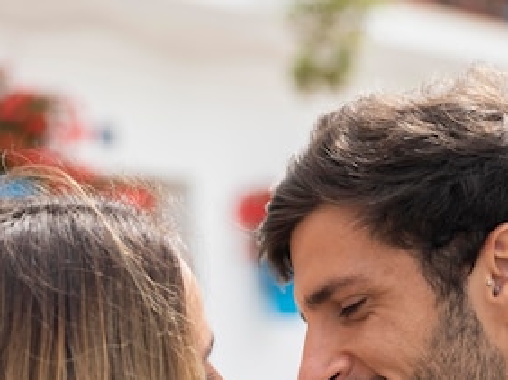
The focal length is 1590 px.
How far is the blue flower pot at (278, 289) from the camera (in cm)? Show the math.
Edges: (263, 263), (280, 314)
True span ≈ 28.3 cm
Span in pixels = √((280 − 263)² + (314 − 263)²) = 54 px
Distance from the camera = focal length × true span ÷ span in pixels = 1590 × 28.3 ÷ 54 = 833.3 cm
